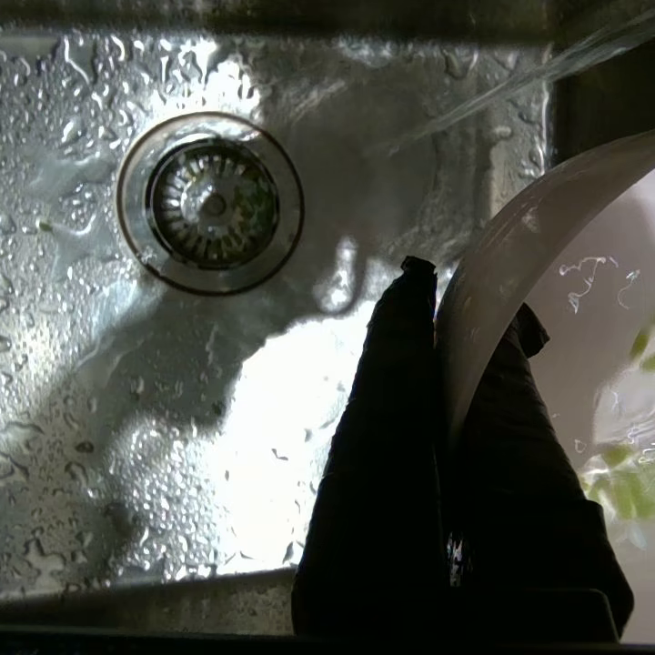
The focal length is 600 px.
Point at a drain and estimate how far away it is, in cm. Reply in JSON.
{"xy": [210, 192], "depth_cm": 40.7}
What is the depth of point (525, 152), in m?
0.432
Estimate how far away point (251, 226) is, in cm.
41.6
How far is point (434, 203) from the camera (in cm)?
43.4
